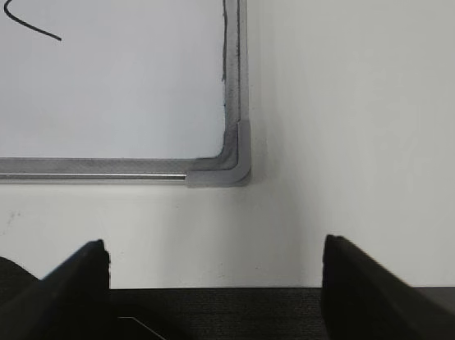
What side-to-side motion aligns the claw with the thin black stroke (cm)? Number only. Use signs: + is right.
-15.6
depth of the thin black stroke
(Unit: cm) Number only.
32.2
